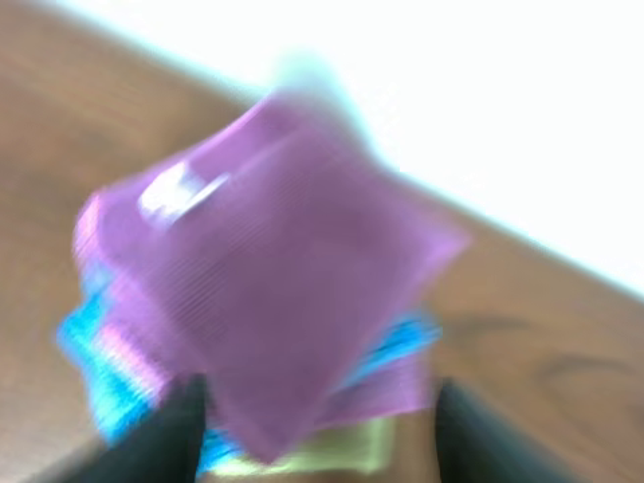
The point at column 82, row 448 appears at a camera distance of 238 mm.
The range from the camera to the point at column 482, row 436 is 66 mm.
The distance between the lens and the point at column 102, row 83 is 297 mm.
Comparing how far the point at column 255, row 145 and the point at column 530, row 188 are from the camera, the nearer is the point at column 255, row 145.
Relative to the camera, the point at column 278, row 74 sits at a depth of 340 mm.
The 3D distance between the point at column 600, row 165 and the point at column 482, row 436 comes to 333 mm.
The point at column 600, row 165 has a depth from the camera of 329 mm.
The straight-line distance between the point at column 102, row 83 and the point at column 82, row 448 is 232 mm.
